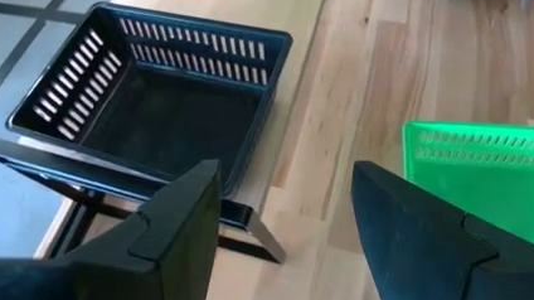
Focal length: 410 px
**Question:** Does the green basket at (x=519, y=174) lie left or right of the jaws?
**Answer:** right

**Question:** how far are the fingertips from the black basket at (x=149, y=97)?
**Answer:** 222 mm

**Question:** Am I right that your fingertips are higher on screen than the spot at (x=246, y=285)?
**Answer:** yes

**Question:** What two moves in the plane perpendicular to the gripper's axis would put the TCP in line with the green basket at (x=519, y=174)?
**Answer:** 235 mm right and 131 mm down

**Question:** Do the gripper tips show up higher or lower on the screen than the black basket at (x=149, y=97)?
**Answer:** lower

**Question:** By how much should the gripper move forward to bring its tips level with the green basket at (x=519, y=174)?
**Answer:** 240 mm

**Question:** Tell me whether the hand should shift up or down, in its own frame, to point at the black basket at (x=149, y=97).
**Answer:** down

